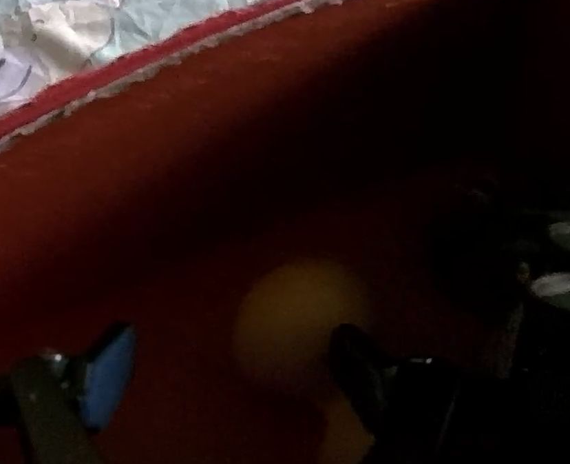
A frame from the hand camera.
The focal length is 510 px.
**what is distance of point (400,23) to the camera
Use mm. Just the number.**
156

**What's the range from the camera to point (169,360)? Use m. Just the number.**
0.22

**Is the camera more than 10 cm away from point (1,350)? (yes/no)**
yes

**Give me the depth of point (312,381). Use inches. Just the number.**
7

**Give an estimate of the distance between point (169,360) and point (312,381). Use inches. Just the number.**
3

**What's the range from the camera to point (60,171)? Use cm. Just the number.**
15

